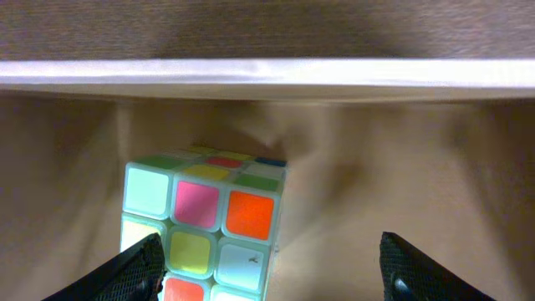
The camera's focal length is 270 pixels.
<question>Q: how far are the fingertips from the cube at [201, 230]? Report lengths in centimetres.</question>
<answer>2.4</answer>
